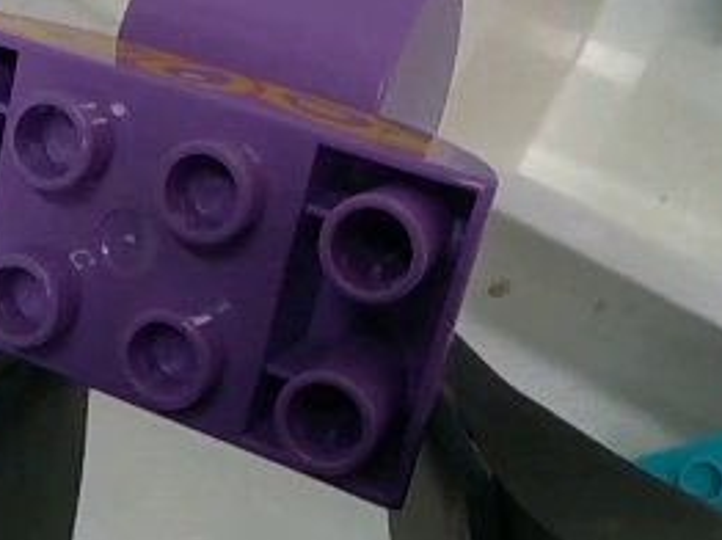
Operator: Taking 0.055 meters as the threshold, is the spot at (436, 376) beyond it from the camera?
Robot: yep
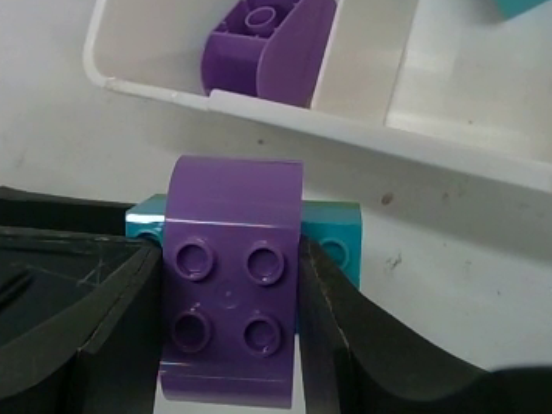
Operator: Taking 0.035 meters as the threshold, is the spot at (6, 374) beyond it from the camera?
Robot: yep
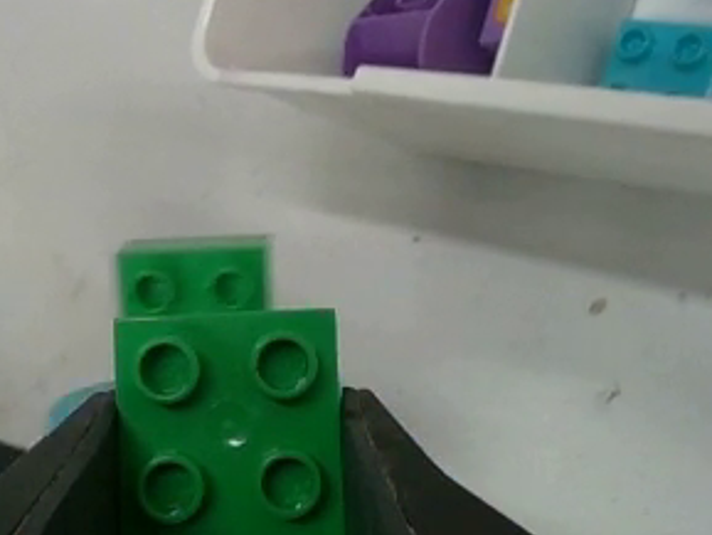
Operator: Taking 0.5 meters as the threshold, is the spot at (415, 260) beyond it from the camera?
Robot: nope
